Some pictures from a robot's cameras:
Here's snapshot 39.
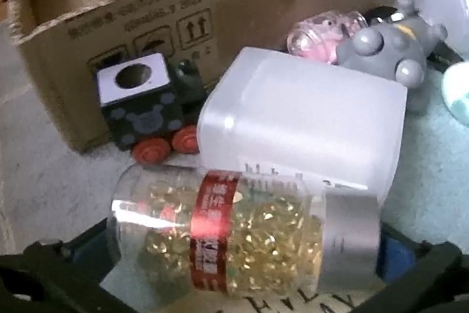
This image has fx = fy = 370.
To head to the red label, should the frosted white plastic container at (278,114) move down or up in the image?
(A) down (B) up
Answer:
A
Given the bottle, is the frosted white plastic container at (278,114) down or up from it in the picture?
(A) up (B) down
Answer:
A
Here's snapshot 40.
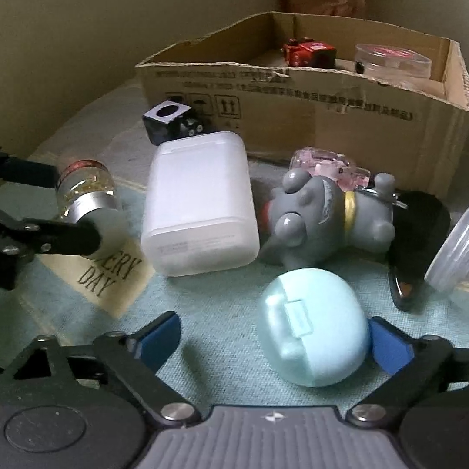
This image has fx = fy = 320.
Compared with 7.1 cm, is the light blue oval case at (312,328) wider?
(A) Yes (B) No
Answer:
B
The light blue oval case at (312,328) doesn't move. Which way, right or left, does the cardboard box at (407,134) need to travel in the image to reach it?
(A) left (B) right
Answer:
A
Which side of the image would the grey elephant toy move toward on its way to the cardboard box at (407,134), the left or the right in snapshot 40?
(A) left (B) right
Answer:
B
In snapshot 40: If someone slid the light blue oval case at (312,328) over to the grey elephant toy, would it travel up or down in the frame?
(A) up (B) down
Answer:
A
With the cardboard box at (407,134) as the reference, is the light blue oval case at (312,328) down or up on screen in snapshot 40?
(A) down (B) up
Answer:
A
